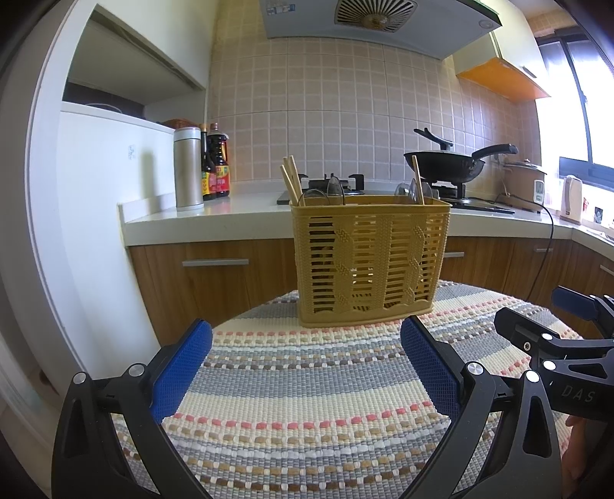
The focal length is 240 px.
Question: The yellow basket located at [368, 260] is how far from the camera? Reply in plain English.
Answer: Approximately 24.8 cm.

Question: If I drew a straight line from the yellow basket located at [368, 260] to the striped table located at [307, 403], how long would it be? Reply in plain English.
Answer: I get 15.6 cm.

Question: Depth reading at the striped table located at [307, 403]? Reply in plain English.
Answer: Close to 17.6 cm.

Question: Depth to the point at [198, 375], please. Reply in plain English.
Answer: Looks like 20.1 cm.

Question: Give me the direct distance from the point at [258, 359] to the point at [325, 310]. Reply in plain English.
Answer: 9.6 cm

